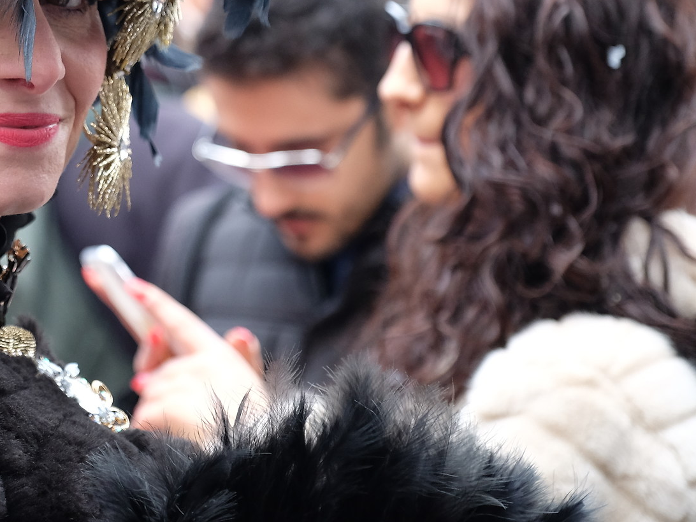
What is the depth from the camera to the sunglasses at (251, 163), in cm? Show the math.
Edge pixels: (194, 142), (372, 121)
True size across the line of sight ≈ 15.9 cm
Apparent size = √((372 − 194)² + (142 − 121)²) = 179 px
Focal length ≈ 3090 px
Distance = focal length × true size ÷ apparent size = 3090 × 15.9 ÷ 179 = 274.5 cm
